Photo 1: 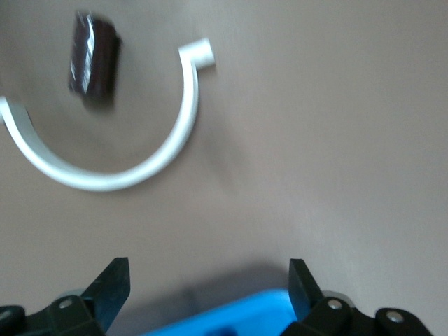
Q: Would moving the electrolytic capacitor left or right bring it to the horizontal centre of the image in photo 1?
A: right
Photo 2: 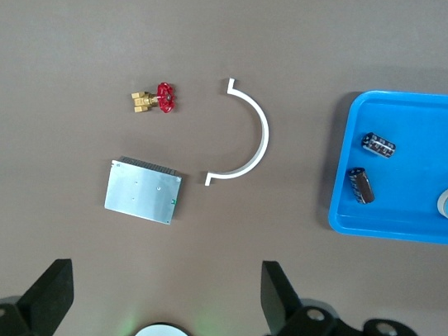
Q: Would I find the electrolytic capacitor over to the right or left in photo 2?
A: right
